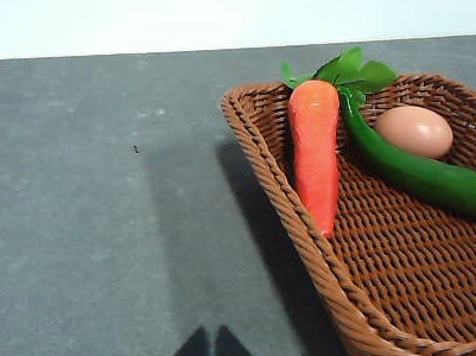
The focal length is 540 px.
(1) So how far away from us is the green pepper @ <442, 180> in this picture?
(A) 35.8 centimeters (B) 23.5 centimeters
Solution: (A) 35.8 centimeters
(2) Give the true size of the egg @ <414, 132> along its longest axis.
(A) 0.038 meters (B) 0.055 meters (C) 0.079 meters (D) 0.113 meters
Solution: (B) 0.055 meters
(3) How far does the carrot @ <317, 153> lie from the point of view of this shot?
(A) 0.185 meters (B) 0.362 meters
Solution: (B) 0.362 meters
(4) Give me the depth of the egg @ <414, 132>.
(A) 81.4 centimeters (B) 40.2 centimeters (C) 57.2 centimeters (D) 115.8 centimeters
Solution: (B) 40.2 centimeters
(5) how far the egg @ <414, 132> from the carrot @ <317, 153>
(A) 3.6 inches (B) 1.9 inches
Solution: (A) 3.6 inches
